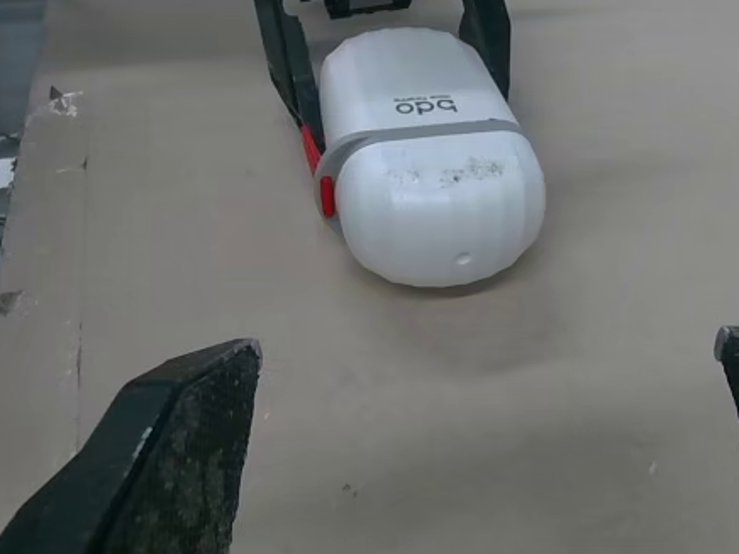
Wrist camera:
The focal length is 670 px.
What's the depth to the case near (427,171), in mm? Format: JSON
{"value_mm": 199}
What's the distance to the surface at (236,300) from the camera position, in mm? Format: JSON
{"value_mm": 222}
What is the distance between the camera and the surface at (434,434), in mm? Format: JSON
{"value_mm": 185}
